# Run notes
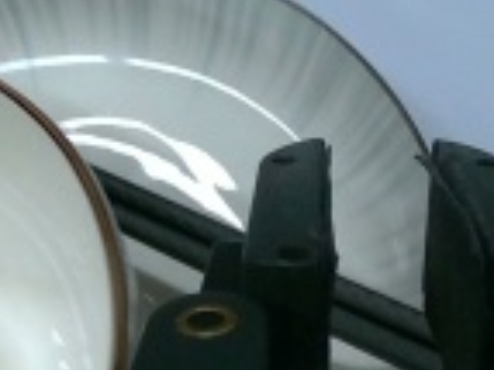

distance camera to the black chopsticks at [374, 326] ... 6.1 in
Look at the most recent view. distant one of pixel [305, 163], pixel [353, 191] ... Pixel [353, 191]
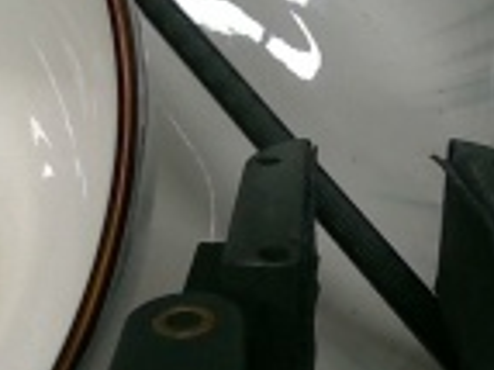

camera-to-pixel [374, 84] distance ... 5.4 in
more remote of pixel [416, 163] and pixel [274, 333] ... Pixel [416, 163]
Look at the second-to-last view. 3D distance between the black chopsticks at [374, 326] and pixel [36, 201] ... 2.8 in
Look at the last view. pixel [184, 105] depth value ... 5.6 in
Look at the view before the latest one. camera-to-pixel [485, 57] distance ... 8.3 in
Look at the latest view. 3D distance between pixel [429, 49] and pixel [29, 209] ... 2.9 in
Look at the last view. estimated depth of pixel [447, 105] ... 5.2 in
